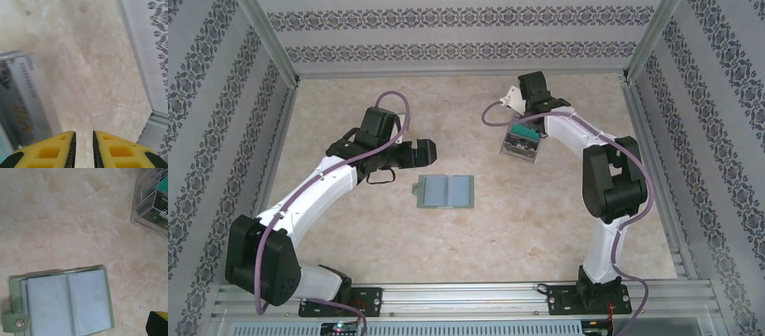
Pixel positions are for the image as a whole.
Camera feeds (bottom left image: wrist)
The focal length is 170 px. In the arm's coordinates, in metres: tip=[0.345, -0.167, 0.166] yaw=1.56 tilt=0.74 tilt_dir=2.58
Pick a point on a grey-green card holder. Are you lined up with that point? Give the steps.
Grey-green card holder: at (62, 311)
Where the gripper would land if it went straight down: (17, 298)
Error right in the picture ≈ 0.066 m
Error up in the picture ≈ -0.021 m
Picture right, in the arm's axes = (cos(yaw), sin(yaw)) = (cos(1.56), sin(1.56)) = (0.011, 1.000)
Picture up, in the arm's axes = (-sin(yaw), cos(yaw)) = (-1.000, 0.011)
Move = error right * picture right + error up * picture up = 0.066 * (0.011, 1.000) + (-0.021) * (-1.000, 0.011) = (0.022, 0.066) m
Target = tip + move = (0.345, -0.167) + (0.022, 0.066) = (0.367, -0.101) m
Length of the move = sqrt(0.022^2 + 0.066^2) = 0.070 m
Lined up (within 0.02 m)? 0.070 >= 0.02, so no
